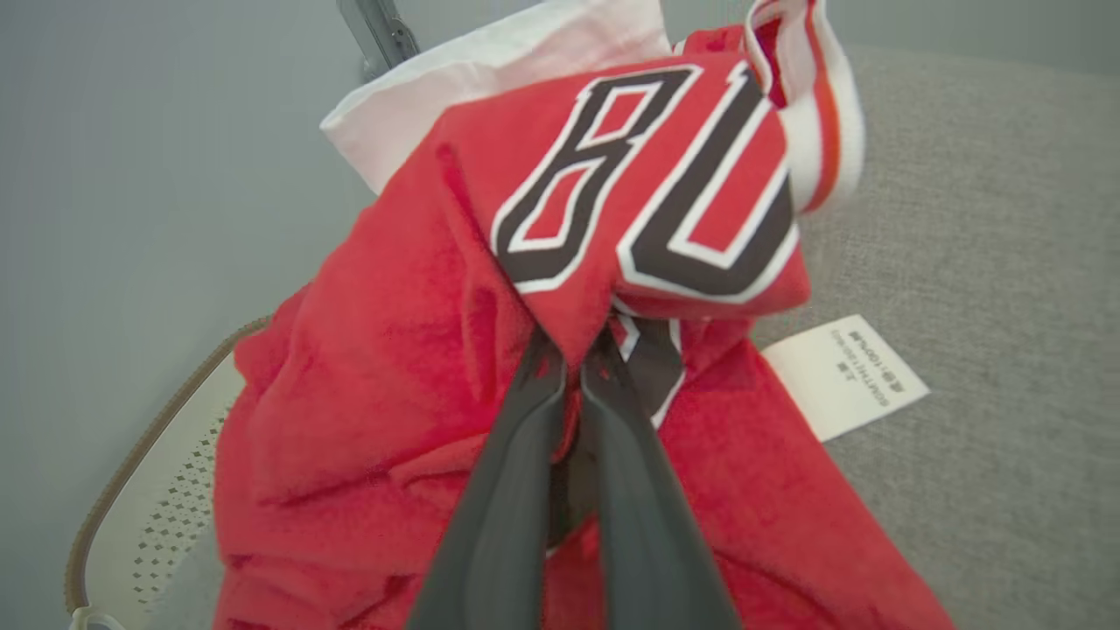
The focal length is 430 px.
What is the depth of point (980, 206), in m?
0.14
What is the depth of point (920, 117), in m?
0.17
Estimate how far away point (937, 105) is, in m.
0.18
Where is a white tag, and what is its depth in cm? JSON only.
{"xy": [850, 381], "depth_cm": 11.5}
